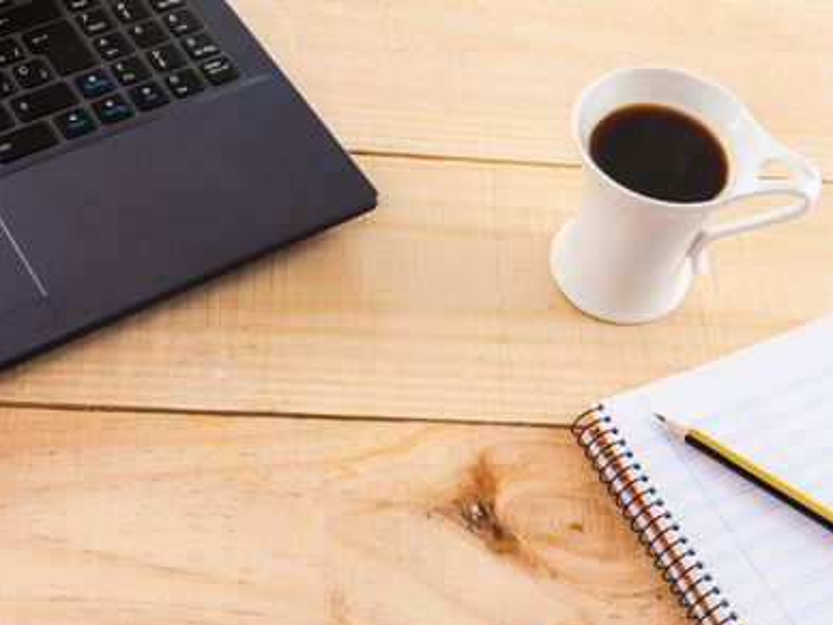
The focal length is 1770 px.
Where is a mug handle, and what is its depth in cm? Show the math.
Pixel: (763, 187)
Endpoints: (694, 260), (810, 162)
Apparent span = √((810 - 694)² + (260 - 162)²) = 152 px
Physical span ≈ 6.0 cm
Depth = focal length × physical span / apparent span = 1770 × 6.0 / 152 = 69.9 cm
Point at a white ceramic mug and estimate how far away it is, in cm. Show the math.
Pixel: (658, 233)
Endpoints: (576, 306), (743, 108)
Apparent span = √((743 - 576)² + (306 - 108)²) = 259 px
Physical span ≈ 10.7 cm
Depth = focal length × physical span / apparent span = 1770 × 10.7 / 259 = 73.1 cm
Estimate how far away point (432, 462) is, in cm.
72.3
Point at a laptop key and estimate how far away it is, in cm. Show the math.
Pixel: (61, 48)
Endpoints: (26, 33), (93, 65)
Apparent span = √((93 - 26)² + (65 - 33)²) = 74 px
Physical span ≈ 3.2 cm
Depth = focal length × physical span / apparent span = 1770 × 3.2 / 74 = 76.5 cm
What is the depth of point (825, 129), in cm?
84.1
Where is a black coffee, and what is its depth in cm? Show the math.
Pixel: (660, 153)
Endpoints: (593, 132), (726, 177)
Apparent span = √((726 - 593)² + (177 - 132)²) = 140 px
Physical span ≈ 5.7 cm
Depth = focal length × physical span / apparent span = 1770 × 5.7 / 140 = 72.1 cm
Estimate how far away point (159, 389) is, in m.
0.725
